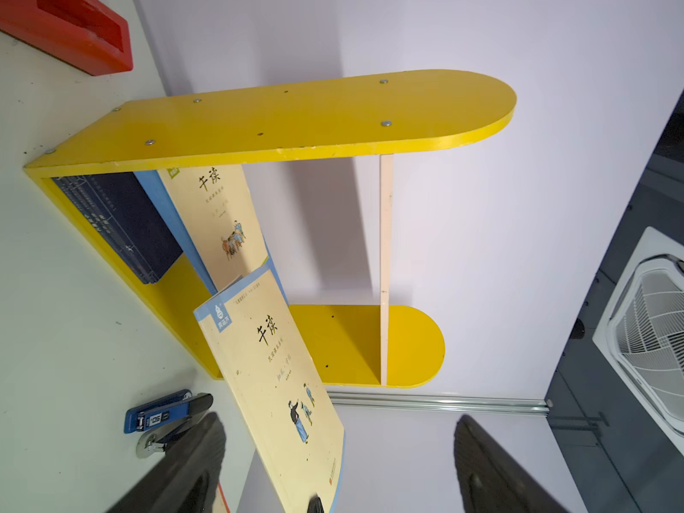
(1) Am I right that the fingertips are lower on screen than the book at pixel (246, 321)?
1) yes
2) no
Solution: 1) yes
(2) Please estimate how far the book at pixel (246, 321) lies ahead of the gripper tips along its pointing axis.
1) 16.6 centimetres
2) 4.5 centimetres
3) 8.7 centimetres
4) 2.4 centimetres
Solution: 1) 16.6 centimetres
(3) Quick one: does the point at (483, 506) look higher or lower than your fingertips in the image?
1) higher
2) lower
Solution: 2) lower
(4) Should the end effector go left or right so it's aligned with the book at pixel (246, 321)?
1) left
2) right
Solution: 1) left
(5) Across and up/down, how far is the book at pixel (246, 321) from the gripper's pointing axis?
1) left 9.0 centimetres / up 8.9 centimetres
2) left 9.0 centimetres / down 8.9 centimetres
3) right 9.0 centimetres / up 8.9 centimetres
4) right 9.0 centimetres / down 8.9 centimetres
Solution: 2) left 9.0 centimetres / down 8.9 centimetres
